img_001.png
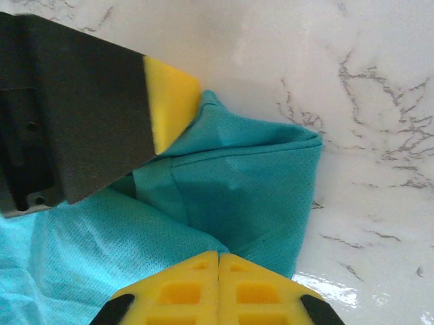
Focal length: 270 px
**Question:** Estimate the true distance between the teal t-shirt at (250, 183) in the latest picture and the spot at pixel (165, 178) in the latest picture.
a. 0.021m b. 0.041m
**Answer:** b

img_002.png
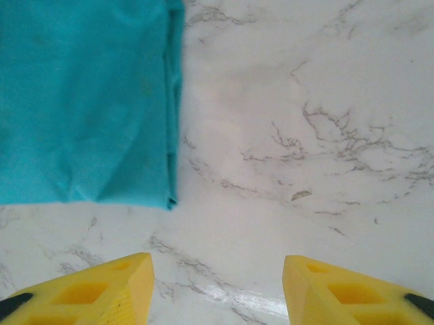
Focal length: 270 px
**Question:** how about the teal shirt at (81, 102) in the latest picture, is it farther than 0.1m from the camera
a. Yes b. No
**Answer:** a

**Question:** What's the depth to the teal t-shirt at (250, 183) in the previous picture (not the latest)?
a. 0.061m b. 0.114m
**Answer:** b

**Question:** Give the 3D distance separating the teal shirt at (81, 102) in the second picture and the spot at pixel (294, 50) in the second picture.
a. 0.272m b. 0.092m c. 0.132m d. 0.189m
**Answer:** d

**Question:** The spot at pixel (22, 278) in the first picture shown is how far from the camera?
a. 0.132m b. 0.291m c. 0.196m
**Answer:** c

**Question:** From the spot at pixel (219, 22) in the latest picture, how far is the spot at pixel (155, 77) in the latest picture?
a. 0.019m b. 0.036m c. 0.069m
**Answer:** c

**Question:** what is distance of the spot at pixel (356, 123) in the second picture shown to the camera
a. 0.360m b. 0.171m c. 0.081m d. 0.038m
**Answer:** b

